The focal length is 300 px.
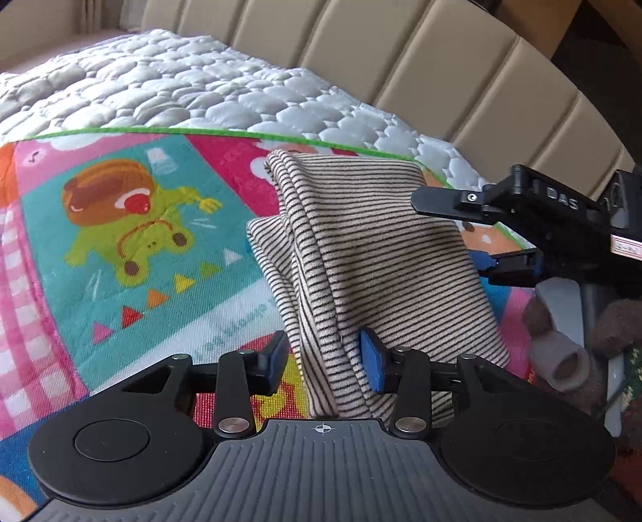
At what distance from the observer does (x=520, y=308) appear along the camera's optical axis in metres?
0.298

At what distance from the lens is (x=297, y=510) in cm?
3.9

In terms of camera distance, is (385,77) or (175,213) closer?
(175,213)

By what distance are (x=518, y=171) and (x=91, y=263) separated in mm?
267

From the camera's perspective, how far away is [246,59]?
1.752ft

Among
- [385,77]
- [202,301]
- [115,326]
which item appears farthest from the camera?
[385,77]

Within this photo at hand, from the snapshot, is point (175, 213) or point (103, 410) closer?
point (103, 410)

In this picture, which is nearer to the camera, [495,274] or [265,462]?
[265,462]

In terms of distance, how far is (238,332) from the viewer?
0.187 meters

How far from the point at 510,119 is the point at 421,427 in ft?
2.154

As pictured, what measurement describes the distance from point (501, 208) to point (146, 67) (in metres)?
0.541

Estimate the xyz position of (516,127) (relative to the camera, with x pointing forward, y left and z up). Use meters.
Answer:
(0.485, -0.407, 0.291)

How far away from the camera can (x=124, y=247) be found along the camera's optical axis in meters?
0.185

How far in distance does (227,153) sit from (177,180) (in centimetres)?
7.1

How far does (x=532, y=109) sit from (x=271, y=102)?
1.715 feet

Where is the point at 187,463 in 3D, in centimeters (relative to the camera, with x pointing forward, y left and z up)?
(4.6, 2.7, -4.0)

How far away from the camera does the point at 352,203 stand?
0.169m

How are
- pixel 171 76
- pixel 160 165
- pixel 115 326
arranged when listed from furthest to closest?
pixel 171 76, pixel 160 165, pixel 115 326

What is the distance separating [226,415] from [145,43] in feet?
2.485

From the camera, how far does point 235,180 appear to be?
0.271m

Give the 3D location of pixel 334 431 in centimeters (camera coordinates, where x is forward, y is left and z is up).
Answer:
(6.2, -0.3, -3.8)

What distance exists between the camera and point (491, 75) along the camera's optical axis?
44.0cm

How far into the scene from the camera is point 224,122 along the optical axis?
1.106 ft
